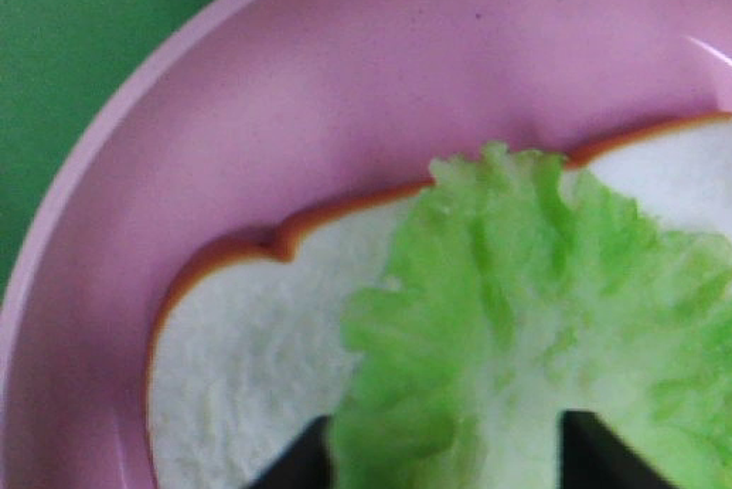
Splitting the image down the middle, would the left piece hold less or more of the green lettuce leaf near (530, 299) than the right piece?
Less.

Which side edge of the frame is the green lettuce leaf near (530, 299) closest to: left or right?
Right.

